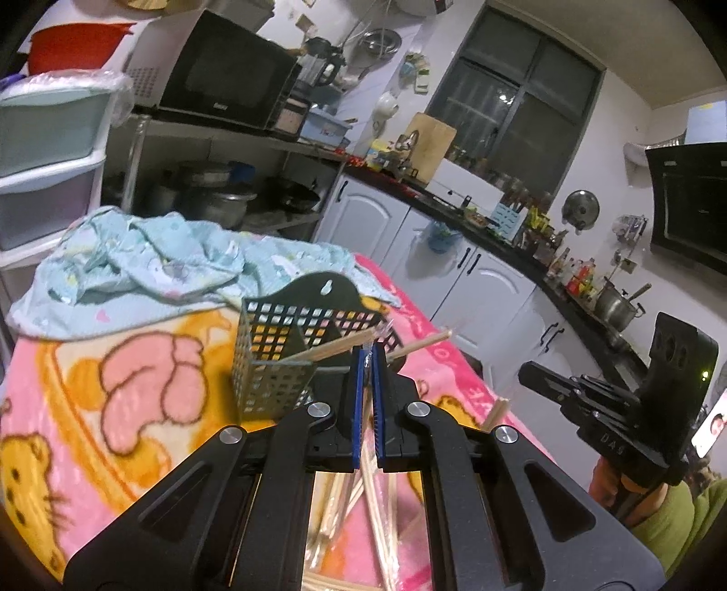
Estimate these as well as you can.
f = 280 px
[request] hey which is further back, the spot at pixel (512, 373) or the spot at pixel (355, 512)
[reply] the spot at pixel (512, 373)
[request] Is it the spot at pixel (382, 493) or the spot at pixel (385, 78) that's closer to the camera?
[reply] the spot at pixel (382, 493)
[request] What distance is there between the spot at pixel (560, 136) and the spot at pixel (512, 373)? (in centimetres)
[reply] approximately 176.2 centimeters
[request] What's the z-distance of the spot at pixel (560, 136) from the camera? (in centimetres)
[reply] approximately 148.9 centimeters
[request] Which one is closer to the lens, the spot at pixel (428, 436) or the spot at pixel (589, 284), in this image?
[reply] the spot at pixel (428, 436)
